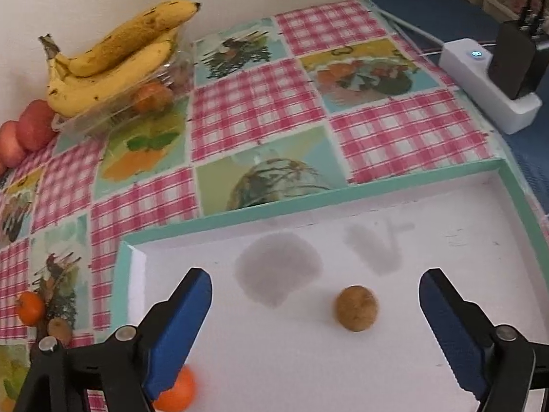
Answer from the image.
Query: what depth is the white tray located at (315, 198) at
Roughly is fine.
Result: 19 centimeters.
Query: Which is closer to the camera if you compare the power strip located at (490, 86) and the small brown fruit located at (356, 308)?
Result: The small brown fruit.
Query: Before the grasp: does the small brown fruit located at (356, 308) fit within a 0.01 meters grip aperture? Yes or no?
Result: No.
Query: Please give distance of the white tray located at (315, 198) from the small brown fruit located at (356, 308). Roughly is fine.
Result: 7 centimeters.
